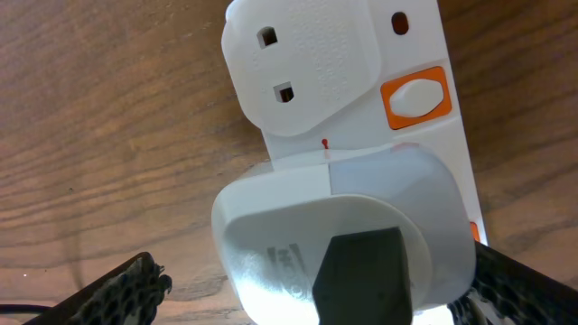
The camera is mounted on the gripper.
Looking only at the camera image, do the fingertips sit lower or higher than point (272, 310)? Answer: Higher.
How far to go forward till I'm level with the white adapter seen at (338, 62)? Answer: ~2.3 cm.
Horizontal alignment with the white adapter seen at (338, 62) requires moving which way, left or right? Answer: Right.
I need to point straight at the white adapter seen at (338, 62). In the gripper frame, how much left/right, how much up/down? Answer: Right: 1.6 cm; up: 6.1 cm.
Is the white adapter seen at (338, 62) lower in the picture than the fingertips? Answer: No.
